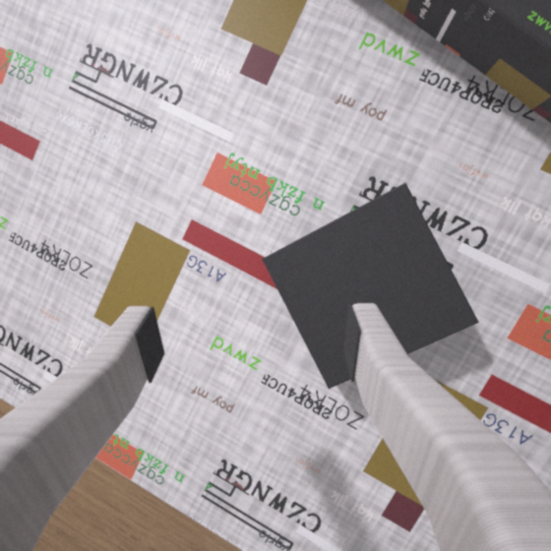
Depth estimate for the surface at (256, 310), please. Report lengths in cm. Use a full sentence.

In camera coordinates, the surface at (256, 310) has a depth of 18.2 centimetres.

What's the camera depth reading for the box @ (367, 271)? Report lengths in cm. Use a full sentence.

The box @ (367, 271) is at a depth of 14.9 centimetres.

Please estimate how far the box @ (367, 271) lies from the surface at (118, 31). Report lengths in cm. Use a full sentence.

The vector from the box @ (367, 271) to the surface at (118, 31) has a length of 19.7 centimetres.

How far is the surface at (192, 313) to the surface at (52, 3)? Report lengths in cm. Use a full sentence.

The vector from the surface at (192, 313) to the surface at (52, 3) has a length of 20.3 centimetres.

ok so the surface at (475, 63) and the surface at (122, 482), which one is further away from the camera in this shot
Use a full sentence.

Between the surface at (475, 63) and the surface at (122, 482), the object deeper in the scene is the surface at (122, 482).

Report the depth value at the surface at (192, 313). Report lengths in cm. Use a full sentence.

The range from the camera to the surface at (192, 313) is 18.8 centimetres.

